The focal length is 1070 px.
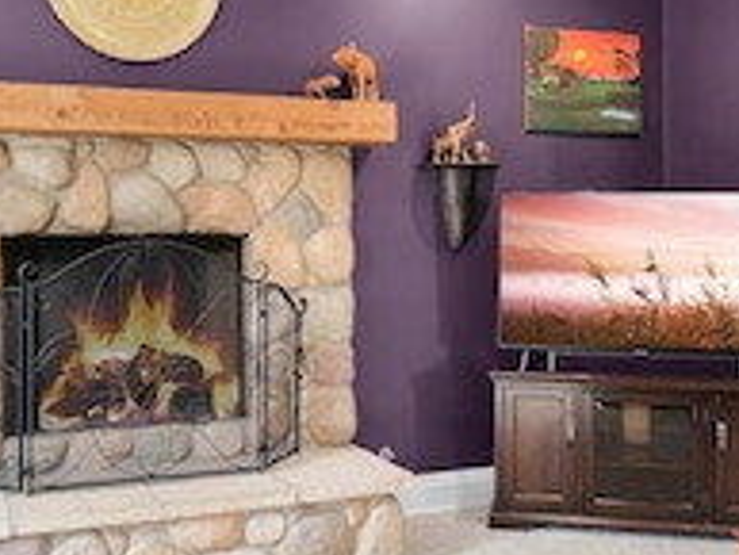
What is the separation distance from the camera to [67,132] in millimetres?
3634

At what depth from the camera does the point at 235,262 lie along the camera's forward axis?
4094mm

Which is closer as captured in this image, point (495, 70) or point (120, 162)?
point (120, 162)

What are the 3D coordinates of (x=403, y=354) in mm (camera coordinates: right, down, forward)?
(134, 317, 4495)

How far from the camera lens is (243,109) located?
388 cm

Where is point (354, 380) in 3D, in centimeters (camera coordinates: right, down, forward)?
(-7, 42, 436)

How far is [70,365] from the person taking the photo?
3829 millimetres

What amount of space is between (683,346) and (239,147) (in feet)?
6.31

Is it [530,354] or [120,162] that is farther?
[530,354]

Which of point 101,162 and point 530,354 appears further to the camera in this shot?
point 530,354

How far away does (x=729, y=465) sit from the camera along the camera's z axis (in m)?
4.16

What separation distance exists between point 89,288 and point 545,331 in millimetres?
1815

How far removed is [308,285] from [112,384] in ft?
2.81

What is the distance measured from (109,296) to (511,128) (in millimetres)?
1908

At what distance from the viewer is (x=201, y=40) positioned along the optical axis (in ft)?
13.4

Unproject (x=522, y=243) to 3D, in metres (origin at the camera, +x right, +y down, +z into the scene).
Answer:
(0.61, -0.14, 4.36)

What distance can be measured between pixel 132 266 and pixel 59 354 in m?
0.41

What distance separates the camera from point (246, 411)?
4.11 m

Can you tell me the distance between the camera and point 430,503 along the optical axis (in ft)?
14.9

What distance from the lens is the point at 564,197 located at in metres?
4.34

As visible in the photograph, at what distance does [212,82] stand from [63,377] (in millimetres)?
1257
